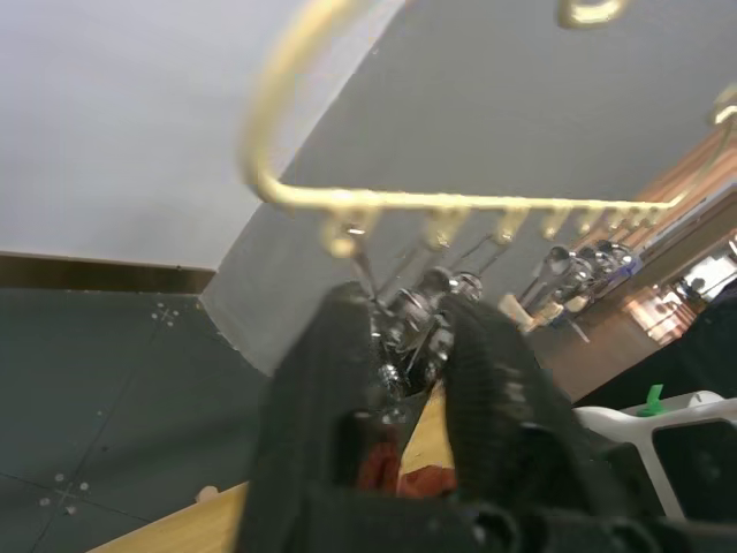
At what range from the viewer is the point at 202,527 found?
297mm

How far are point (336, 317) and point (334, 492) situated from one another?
3.2 centimetres

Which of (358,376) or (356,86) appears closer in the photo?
(358,376)

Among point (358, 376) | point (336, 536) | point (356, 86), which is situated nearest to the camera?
point (336, 536)

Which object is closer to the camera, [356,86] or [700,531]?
[700,531]

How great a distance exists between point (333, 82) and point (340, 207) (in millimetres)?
935

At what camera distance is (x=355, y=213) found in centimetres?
10.8

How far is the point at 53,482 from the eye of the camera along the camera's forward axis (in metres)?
0.81

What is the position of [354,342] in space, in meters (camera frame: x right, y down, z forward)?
(-0.002, 0.011, 0.074)

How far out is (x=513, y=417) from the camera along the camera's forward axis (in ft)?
0.22

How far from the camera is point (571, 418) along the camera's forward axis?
0.228 ft

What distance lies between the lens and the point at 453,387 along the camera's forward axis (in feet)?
0.26

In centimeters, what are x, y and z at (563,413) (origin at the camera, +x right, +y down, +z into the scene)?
(3.0, 2.1, 7.0)

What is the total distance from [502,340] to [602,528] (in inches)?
1.34

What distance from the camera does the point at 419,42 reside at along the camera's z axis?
2.814 ft

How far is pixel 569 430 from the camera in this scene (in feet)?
0.22
